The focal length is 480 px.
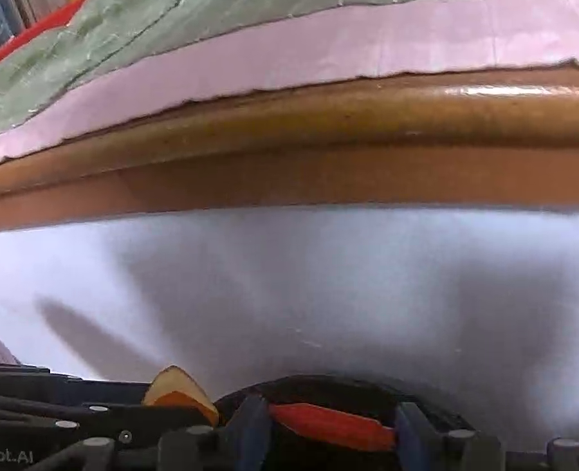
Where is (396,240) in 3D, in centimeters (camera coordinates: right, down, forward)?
(5.7, 0.2, 25.1)

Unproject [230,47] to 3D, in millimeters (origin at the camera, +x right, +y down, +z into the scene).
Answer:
(-31, -97, 231)

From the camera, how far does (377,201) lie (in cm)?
21.3

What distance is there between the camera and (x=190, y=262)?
324 mm

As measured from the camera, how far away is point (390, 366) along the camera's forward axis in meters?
0.342

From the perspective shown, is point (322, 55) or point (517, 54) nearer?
point (517, 54)

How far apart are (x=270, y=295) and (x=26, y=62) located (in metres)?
0.348

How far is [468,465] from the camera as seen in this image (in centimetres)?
7.2

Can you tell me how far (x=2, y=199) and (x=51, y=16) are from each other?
0.351m

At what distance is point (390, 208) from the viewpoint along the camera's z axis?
0.235m

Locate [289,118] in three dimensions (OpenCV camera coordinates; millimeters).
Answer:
(0, -45, 179)

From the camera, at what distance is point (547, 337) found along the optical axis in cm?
26.5

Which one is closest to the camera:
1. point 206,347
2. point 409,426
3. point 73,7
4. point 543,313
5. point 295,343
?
point 409,426

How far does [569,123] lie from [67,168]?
0.237m

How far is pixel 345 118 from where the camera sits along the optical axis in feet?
0.562

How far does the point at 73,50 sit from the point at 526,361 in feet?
1.511

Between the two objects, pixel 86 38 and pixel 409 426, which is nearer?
pixel 409 426

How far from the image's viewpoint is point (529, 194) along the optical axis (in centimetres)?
18.1

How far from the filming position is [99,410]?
0.529 feet

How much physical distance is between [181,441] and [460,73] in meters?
0.144

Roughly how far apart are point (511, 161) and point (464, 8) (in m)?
0.078

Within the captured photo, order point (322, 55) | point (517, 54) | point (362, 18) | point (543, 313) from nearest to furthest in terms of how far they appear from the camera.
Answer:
1. point (517, 54)
2. point (322, 55)
3. point (362, 18)
4. point (543, 313)
